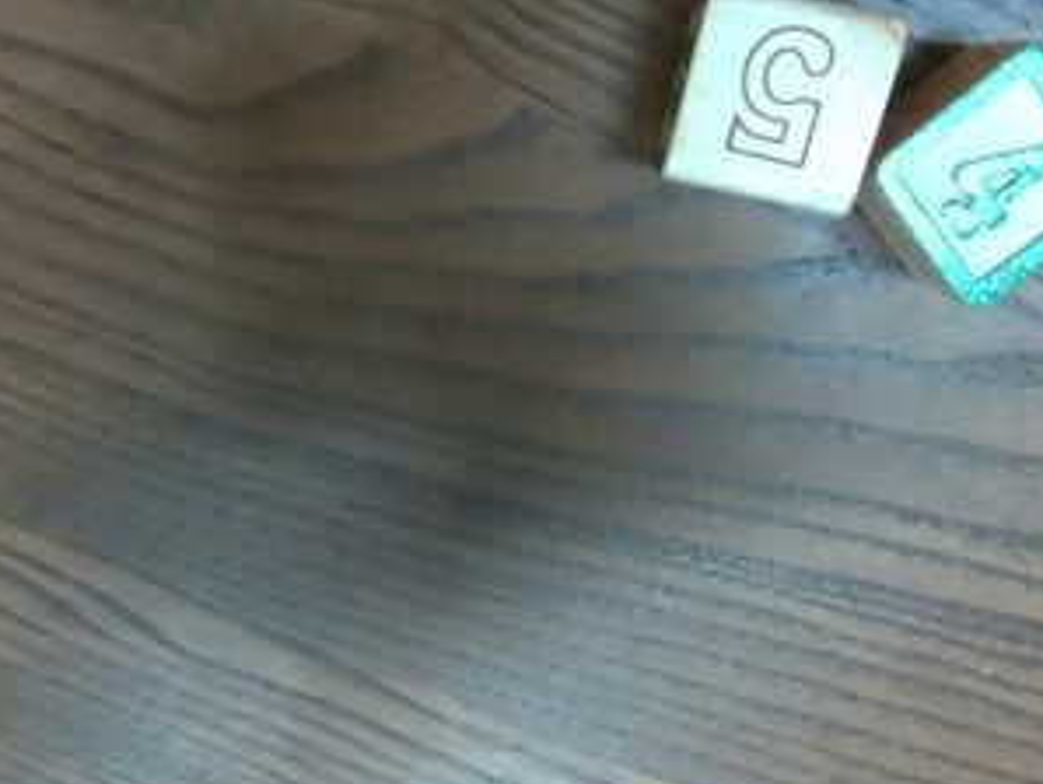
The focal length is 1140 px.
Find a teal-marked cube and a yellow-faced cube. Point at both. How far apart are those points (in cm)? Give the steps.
Teal-marked cube: at (999, 180), depth ≈ 17.4 cm
Yellow-faced cube: at (796, 57), depth ≈ 17.2 cm
Difference in the image plane ≈ 3.7 cm
Depth difference = 17.4 − 17.2 = 0.2 cm
Total distance = √(difference in the image plane² + depth difference²) = √(3.7² + 0.2²) = 3.7 cm
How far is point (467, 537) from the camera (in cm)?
23.8
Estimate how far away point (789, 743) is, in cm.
24.7
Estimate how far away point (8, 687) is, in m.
0.263
